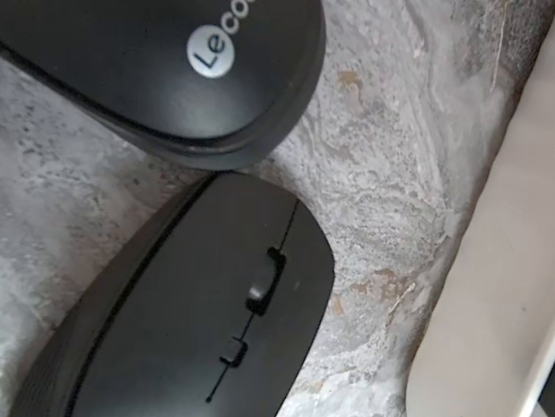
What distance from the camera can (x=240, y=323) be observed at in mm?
146

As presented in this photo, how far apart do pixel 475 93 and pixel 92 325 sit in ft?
0.467

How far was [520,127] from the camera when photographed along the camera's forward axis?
0.192 metres

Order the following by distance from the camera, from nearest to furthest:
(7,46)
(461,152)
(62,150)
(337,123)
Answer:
(7,46), (62,150), (337,123), (461,152)

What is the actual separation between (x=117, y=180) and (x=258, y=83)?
0.046 meters

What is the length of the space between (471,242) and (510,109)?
5.3 centimetres

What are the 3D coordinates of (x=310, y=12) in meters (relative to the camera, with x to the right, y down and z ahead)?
(0.009, -0.041, 0.131)

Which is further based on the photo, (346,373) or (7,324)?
(346,373)

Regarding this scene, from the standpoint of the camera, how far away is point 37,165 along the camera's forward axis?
145 millimetres

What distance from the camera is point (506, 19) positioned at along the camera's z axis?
0.192 meters

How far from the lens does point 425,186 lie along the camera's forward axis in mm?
196

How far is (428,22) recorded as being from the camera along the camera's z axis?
179mm

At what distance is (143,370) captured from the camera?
0.451 feet

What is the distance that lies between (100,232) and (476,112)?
13.1cm

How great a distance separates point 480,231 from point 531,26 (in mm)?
77

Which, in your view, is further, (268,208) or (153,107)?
(268,208)

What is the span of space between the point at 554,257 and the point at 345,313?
7.7cm

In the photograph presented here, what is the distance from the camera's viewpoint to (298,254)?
15.7cm

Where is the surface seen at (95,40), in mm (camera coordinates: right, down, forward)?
(-31, -28, 118)

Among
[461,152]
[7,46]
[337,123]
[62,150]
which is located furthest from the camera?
[461,152]

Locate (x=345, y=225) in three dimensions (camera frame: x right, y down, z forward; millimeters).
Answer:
(24, 6, 185)

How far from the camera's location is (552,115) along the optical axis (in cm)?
17.8

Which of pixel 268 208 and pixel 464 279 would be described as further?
pixel 464 279
